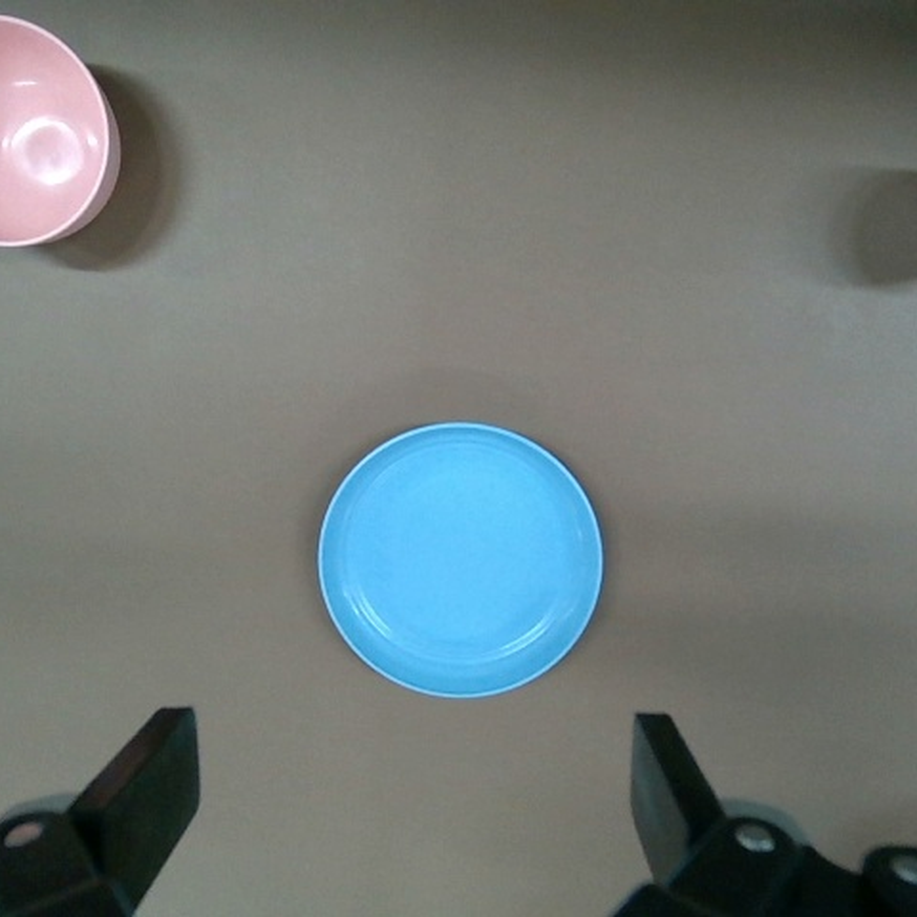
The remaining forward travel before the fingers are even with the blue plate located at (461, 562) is 37 centimeters.
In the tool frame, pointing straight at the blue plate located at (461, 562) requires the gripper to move down.
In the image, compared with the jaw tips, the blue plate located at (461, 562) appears higher.
